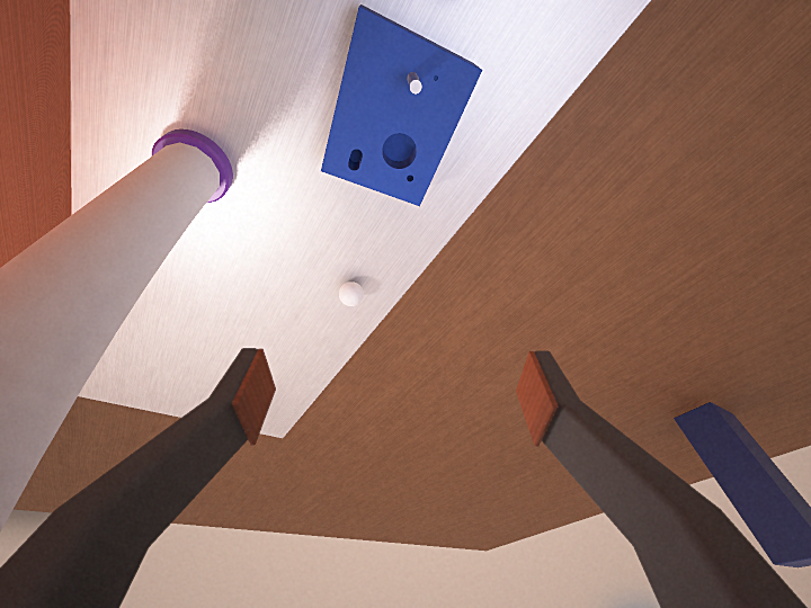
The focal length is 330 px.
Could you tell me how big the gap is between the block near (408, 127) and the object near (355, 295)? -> 7.2 inches.
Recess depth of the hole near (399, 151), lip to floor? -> 1.0 inches.
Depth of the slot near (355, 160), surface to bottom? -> 1.1 inches.
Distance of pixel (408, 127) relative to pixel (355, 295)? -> 10.9 inches.
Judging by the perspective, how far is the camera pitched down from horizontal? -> 47 deg.
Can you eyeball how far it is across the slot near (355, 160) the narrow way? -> 0.6 inches.
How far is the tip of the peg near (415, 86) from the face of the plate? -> 1.7 inches.
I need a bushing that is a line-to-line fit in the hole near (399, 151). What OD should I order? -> 1.6 inches.
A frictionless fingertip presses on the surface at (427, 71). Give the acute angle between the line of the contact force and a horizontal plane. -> 89 deg.
